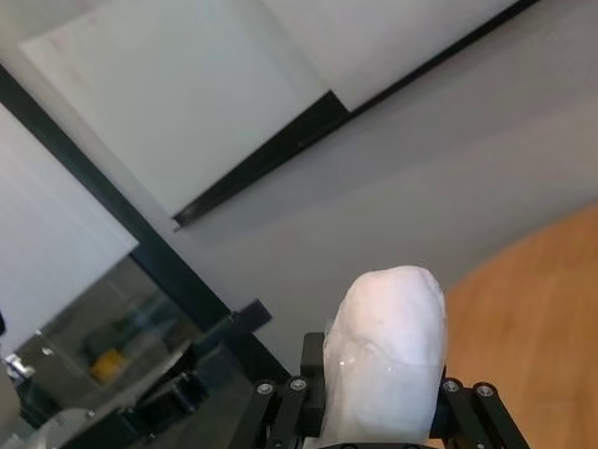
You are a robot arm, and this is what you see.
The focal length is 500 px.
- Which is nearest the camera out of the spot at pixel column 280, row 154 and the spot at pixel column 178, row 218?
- the spot at pixel column 280, row 154
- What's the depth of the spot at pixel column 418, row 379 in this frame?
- 0.124 meters
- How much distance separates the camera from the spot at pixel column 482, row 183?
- 0.685 meters
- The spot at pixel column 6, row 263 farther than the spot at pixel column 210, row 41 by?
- 1.226 meters
